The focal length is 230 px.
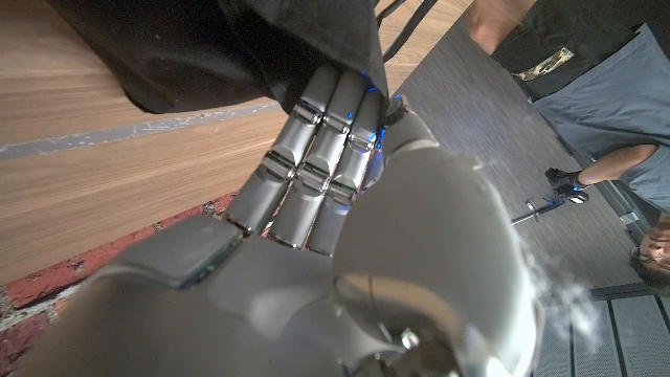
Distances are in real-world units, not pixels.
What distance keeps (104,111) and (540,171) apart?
192.6 centimetres

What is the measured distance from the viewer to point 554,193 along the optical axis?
141.7 cm

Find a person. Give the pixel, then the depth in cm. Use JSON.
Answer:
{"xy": [565, 52], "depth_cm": 76.9}

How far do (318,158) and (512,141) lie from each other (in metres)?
1.791

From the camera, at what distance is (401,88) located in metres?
1.745

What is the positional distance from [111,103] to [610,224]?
2.113 metres

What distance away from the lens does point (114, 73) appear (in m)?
0.189

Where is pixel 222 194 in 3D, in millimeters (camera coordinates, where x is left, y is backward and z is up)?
(264, -527, 5)

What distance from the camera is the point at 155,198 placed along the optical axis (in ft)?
1.247

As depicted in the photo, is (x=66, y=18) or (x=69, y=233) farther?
(x=69, y=233)

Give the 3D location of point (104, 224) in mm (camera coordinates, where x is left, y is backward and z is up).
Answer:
(357, -354, -39)

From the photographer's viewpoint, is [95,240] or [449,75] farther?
[449,75]

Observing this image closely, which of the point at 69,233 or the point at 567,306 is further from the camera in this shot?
the point at 567,306

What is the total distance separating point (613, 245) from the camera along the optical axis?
53.81 inches

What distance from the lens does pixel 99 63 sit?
18.5 cm

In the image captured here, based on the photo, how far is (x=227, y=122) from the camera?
338mm

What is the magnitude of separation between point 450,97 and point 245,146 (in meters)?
1.588

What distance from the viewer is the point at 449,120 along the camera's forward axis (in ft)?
5.373
